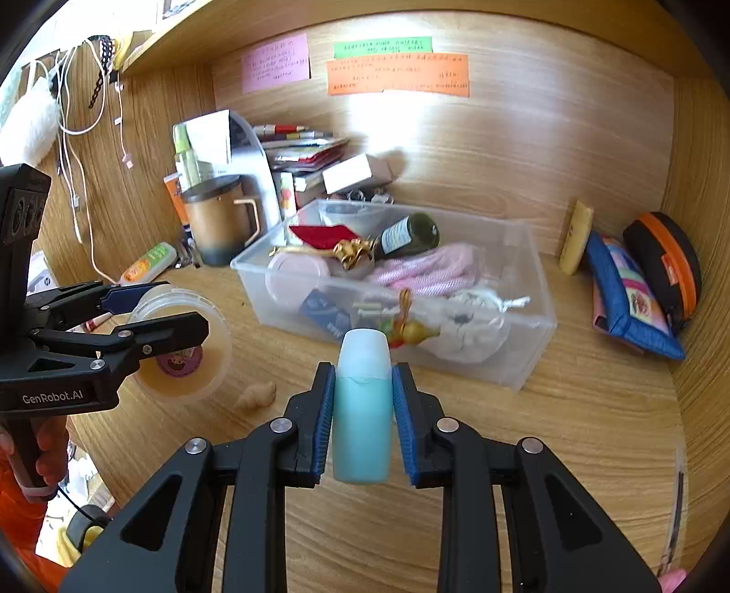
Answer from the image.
Between the small turquoise bottle at pixel column 361, row 410 and the wooden desk at pixel column 570, row 456, the greater distance from the camera belongs to the wooden desk.
Seen from the camera, point column 533, row 230 lies at a depth of 34.9 cm.
Along the camera's viewing axis, point column 206, row 334 is 13.4 cm out.
